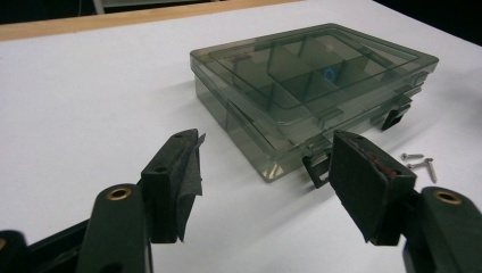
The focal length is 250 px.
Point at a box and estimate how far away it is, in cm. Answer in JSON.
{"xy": [307, 92], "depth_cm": 25.2}
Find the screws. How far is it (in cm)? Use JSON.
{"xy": [418, 163], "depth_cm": 22.8}
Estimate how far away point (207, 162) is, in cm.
20.2
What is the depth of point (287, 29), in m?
0.403
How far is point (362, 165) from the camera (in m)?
0.079
